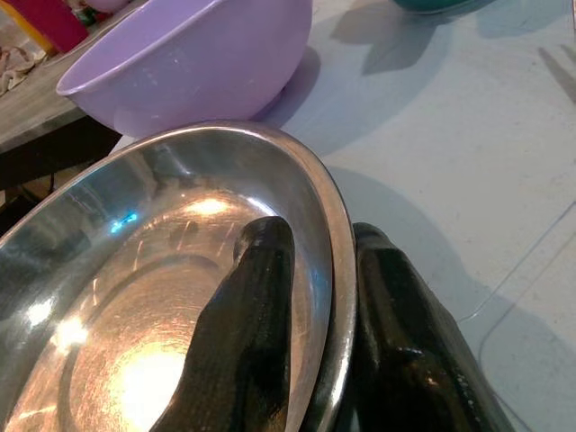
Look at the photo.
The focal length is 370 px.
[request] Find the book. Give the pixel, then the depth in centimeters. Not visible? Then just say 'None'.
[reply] None
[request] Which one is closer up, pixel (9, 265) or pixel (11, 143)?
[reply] Pixel (9, 265).
